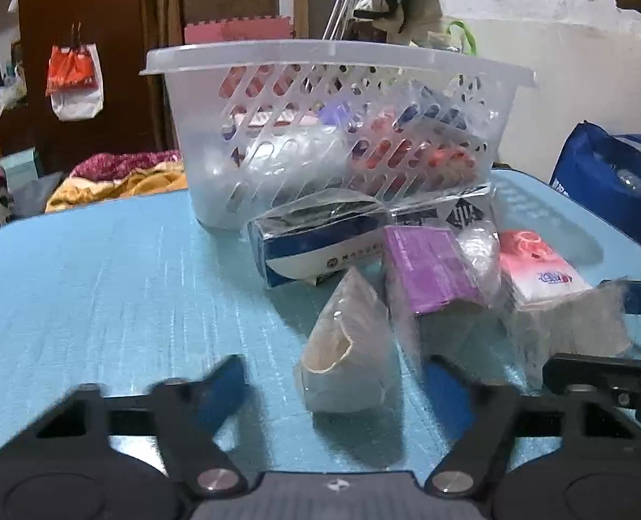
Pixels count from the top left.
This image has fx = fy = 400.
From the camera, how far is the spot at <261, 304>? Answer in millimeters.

around 208 millimeters

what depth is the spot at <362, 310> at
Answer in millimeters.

around 154 millimeters

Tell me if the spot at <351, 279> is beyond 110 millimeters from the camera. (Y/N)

Y

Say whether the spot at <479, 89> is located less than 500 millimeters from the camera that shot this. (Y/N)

Y

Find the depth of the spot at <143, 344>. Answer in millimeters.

around 179 millimeters

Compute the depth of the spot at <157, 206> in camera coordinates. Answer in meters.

around 0.309 meters

